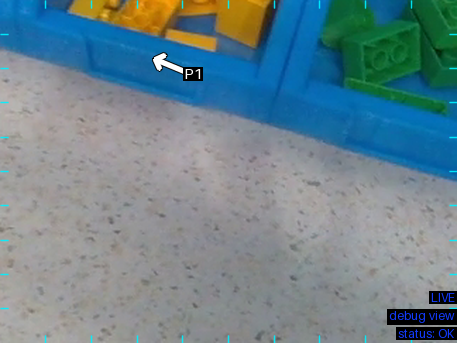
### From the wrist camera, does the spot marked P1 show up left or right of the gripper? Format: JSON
{"result": "left"}

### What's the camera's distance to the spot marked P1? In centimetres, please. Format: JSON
{"result_cm": 30.7}

